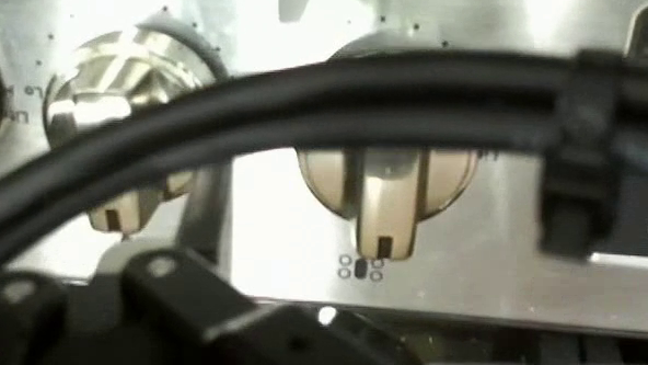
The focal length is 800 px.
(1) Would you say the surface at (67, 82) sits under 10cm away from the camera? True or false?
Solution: false
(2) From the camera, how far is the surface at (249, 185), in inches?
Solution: 9.8in
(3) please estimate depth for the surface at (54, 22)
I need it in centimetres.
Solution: 22.5cm
